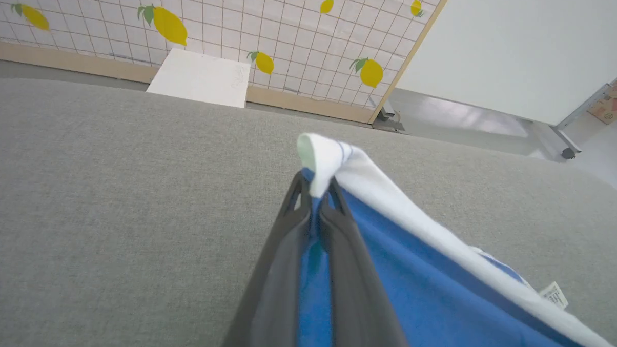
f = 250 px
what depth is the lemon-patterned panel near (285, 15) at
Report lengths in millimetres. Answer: ~611 mm
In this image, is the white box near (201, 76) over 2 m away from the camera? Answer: no
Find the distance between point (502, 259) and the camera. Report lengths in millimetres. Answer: ~247 mm
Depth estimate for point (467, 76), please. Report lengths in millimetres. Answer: ~1018 mm
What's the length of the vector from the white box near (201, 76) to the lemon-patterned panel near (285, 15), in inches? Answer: ~10.6 in
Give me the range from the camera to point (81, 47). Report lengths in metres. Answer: ~0.626 m
